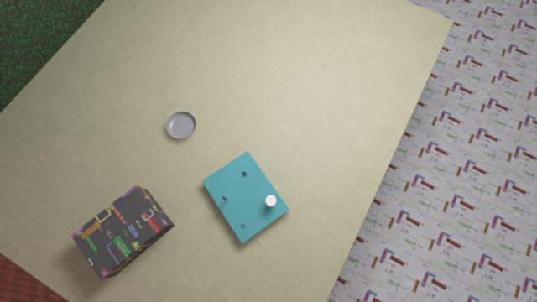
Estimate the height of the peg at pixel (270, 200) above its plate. around 3.2 cm
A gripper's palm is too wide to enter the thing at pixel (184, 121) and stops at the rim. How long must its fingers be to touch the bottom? around 1.2 cm
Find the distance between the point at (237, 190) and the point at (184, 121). around 23.0 cm
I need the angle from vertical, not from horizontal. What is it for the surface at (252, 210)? around 90°
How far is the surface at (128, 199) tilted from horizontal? around 0°
